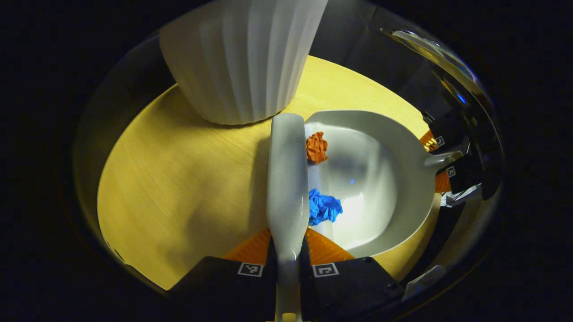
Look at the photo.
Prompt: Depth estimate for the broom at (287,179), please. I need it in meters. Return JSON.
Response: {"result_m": 0.105}

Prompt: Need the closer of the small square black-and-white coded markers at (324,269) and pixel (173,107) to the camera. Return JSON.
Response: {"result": "small square black-and-white coded markers at (324,269)"}

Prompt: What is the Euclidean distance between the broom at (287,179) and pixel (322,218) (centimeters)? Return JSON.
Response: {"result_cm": 5.9}

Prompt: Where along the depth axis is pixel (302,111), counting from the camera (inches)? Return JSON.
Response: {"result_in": 7.2}

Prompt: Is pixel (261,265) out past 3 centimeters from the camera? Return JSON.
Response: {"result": true}

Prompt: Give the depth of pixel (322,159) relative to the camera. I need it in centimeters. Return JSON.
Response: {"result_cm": 14.4}

